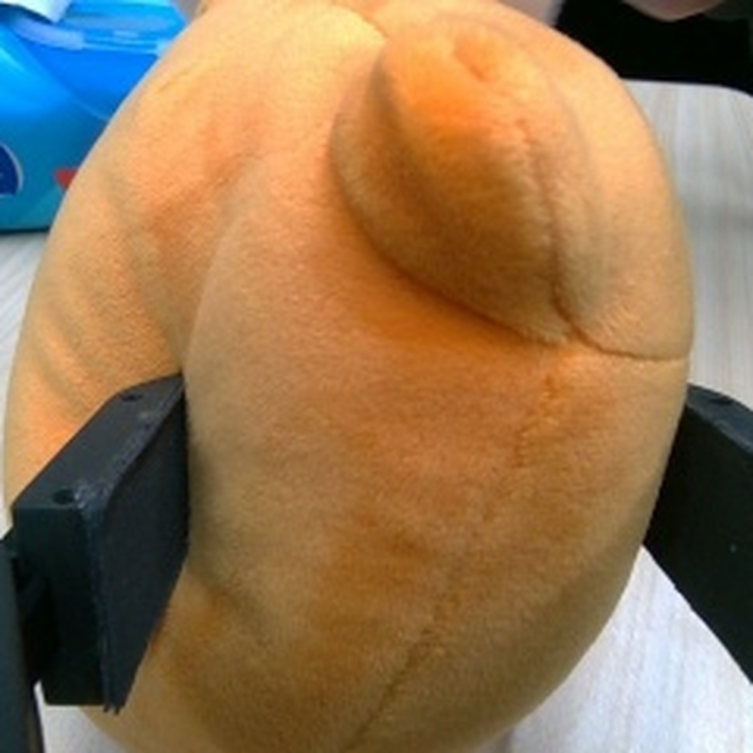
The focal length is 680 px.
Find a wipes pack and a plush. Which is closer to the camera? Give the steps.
Wipes pack: at (1, 80), depth ≈ 25.0 cm
Plush: at (365, 236), depth ≈ 6.9 cm
Depths: 6.9 < 25.0
Answer: plush
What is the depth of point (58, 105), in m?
0.250
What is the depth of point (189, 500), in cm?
8.3
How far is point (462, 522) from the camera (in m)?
0.068
